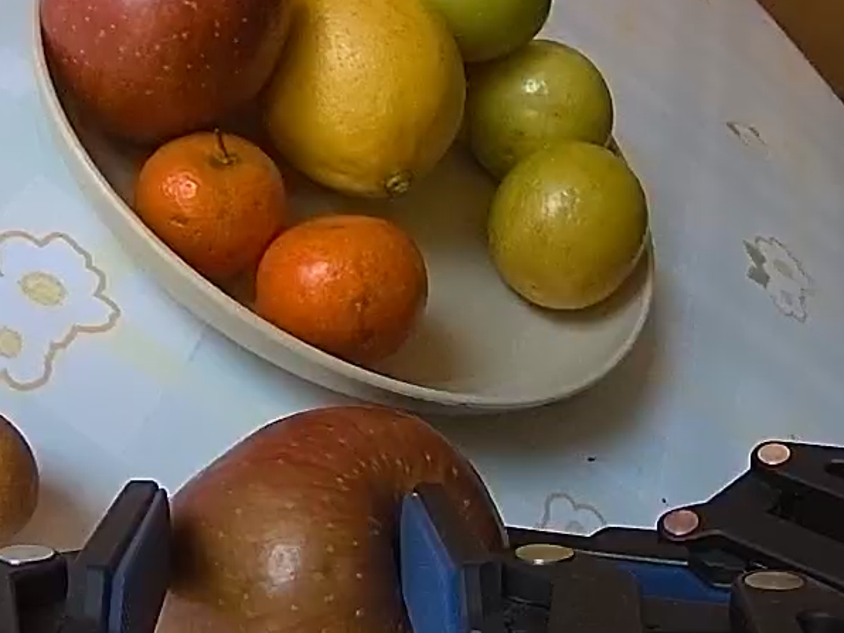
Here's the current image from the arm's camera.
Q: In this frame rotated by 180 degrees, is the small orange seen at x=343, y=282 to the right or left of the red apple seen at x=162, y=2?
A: left
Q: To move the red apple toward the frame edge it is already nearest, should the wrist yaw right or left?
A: right
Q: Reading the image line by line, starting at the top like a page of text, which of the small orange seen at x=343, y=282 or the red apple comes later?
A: the small orange
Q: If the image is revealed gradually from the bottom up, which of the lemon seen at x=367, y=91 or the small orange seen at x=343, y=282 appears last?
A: the lemon
